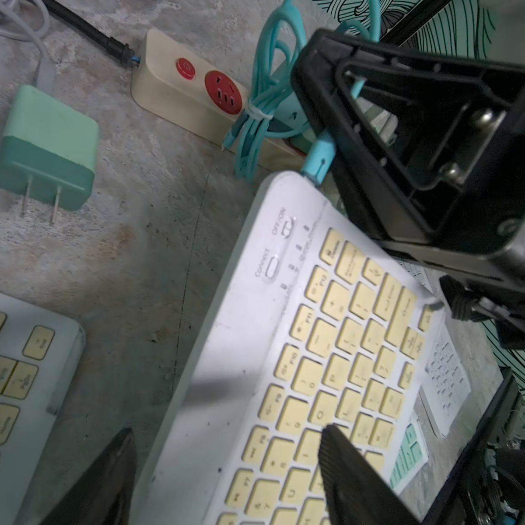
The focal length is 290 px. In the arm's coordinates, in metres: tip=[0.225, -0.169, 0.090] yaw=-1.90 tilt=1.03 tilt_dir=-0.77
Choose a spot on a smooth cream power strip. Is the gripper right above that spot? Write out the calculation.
Smooth cream power strip: at (177, 96)
Going straight down, the gripper lands at: (204, 431)
Gap right in the picture ≈ -0.007 m
Gap up in the picture ≈ 0.205 m
Picture right, in the arm's axes = (cos(yaw), sin(yaw)) = (cos(-1.90), sin(-1.90)) = (-0.323, -0.946)
Picture up, in the arm's axes = (-sin(yaw), cos(yaw)) = (0.946, -0.323)
Move = gap right × picture right + gap up × picture up = -0.007 × (-0.323, -0.946) + 0.205 × (0.946, -0.323) = (0.196, -0.060) m
Target = tip + move = (0.225, -0.169) + (0.196, -0.060) = (0.421, -0.229) m
Distance to move = √(0.196² + (-0.060)²) = 0.205 m
Lined up (within 0.02 m)? 0.205 ≥ 0.02, so no
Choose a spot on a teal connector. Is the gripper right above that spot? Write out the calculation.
Teal connector: at (316, 156)
Going straight down, the gripper lands at: (204, 431)
Gap right in the picture ≈ 0.018 m
Gap up in the picture ≈ 0.092 m
Picture right, in the arm's axes = (cos(yaw), sin(yaw)) = (cos(-1.90), sin(-1.90)) = (-0.323, -0.946)
Picture up, in the arm's axes = (-sin(yaw), cos(yaw)) = (0.946, -0.323)
Move = gap right × picture right + gap up × picture up = 0.018 × (-0.323, -0.946) + 0.092 × (0.946, -0.323) = (0.081, -0.047) m
Target = tip + move = (0.225, -0.169) + (0.081, -0.047) = (0.306, -0.216) m
Distance to move = √(0.081² + (-0.047)²) = 0.094 m
Lined up (within 0.02 m)? 0.094 ≥ 0.02, so no
